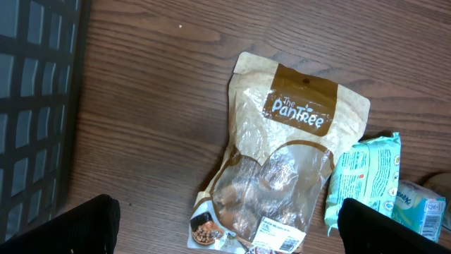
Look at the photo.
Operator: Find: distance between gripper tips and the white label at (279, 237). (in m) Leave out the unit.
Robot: 0.185
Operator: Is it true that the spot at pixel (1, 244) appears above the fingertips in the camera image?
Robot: Nope.
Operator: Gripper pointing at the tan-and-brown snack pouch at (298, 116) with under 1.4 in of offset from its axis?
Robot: Nope.
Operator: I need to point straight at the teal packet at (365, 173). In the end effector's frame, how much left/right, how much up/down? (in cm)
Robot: right: 15.6, down: 8.6
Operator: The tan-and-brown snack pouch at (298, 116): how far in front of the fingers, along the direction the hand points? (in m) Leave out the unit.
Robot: 0.143
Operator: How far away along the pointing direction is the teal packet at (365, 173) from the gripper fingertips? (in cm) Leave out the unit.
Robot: 13.5
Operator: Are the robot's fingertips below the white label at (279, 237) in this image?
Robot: Nope.
